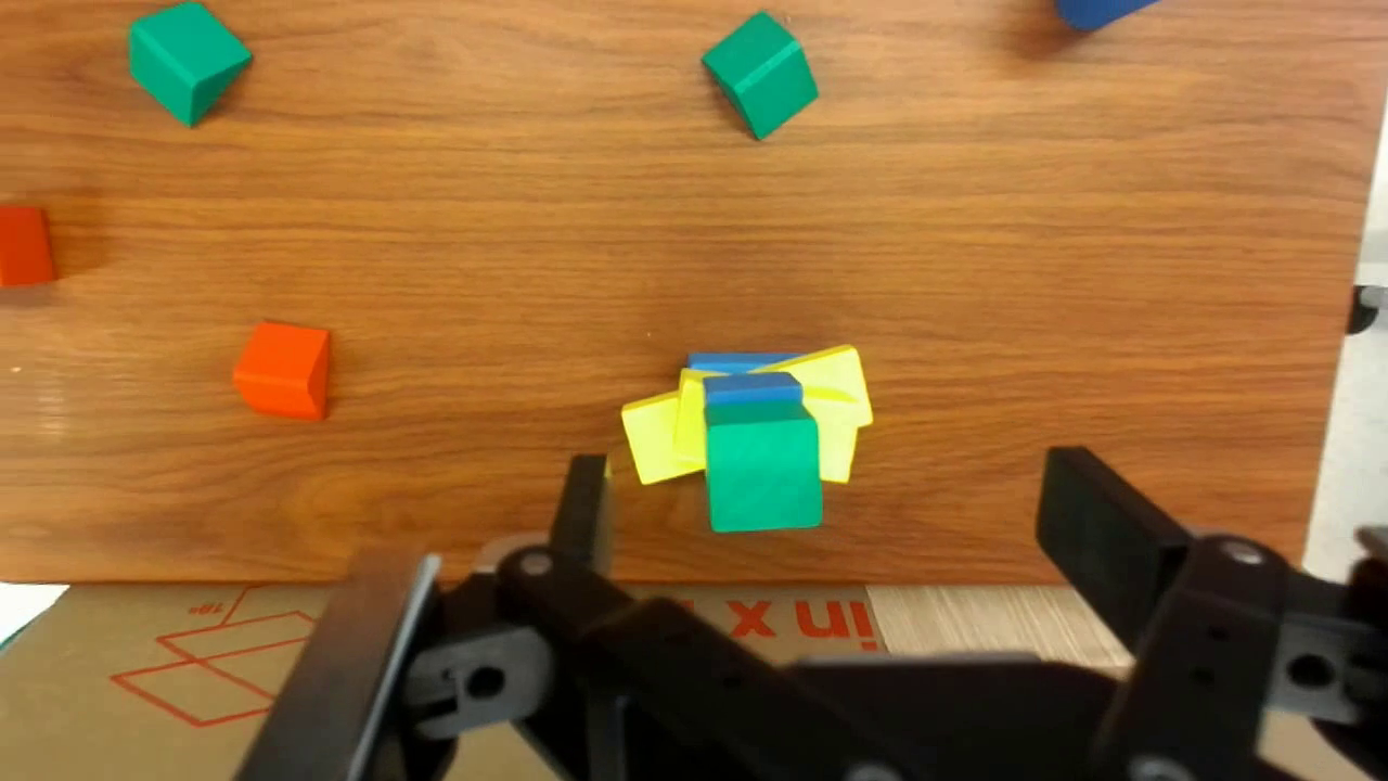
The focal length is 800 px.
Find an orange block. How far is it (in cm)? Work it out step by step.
Location: (282, 367)
Edges: (276, 415), (288, 325)
Span in pixels = √((288 − 276)² + (415 − 325)²) = 91 px
Real span ≈ 3.8 cm
Distance from the camera = focal length × real span / span in pixels = 800 × 3.8 / 91 = 33.4 cm
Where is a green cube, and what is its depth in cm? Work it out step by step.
Location: (759, 66)
Edges: (730, 98), (799, 46)
Span in pixels = √((799 − 730)² + (98 − 46)²) = 86 px
Real span ≈ 3.1 cm
Distance from the camera = focal length × real span / span in pixels = 800 × 3.1 / 86 = 28.8 cm
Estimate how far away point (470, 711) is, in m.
0.10
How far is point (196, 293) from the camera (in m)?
0.33
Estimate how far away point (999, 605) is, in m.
0.36
